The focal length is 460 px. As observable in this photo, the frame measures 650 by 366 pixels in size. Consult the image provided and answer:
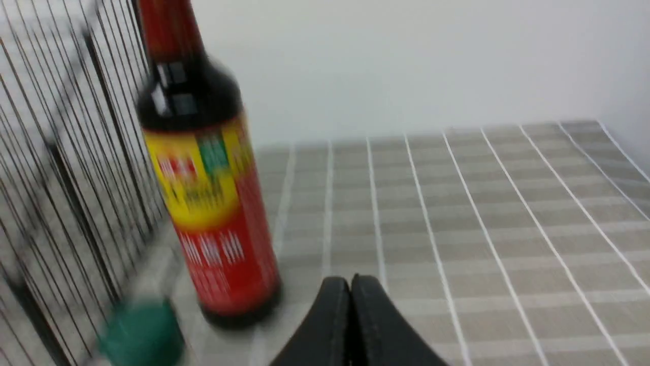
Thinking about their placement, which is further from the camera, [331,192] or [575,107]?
[575,107]

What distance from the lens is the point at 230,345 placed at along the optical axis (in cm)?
33.3

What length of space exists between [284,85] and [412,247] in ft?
0.906

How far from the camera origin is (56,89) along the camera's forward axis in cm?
56.3

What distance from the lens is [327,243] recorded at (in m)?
0.412

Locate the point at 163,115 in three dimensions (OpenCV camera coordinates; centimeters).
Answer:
(-9.3, -4.1, 25.1)

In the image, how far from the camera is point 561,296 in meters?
0.342

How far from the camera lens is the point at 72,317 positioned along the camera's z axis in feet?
1.185

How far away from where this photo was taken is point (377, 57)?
1.791ft

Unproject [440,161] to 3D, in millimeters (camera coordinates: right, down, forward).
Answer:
(117, -33, 511)

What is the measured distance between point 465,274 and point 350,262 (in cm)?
9.4

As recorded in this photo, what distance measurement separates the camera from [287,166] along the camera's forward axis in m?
0.526

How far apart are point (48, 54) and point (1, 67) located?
63 millimetres

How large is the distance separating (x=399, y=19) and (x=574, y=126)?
9.56 inches

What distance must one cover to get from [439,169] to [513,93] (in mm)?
165

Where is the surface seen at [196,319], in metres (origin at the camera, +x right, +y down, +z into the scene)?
(-0.106, 0.098, 0.356)

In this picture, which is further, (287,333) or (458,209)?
(458,209)

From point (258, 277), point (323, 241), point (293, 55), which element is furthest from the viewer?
point (293, 55)

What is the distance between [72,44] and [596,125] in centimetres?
61.8

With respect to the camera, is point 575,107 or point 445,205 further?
point 575,107

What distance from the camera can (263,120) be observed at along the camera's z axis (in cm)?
59.1

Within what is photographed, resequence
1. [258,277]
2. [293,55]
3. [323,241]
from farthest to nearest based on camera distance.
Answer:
[293,55], [323,241], [258,277]

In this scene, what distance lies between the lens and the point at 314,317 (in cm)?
9.3
